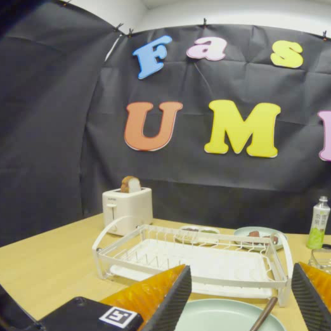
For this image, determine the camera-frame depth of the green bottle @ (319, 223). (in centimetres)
49.5 cm.
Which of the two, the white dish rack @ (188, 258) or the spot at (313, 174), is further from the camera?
The spot at (313, 174).
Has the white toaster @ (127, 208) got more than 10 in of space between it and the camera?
Yes.
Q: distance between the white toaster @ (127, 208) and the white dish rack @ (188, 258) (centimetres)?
27.1 cm.
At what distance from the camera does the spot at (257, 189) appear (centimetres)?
83.2 cm.
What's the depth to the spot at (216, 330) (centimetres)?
20.4 cm.
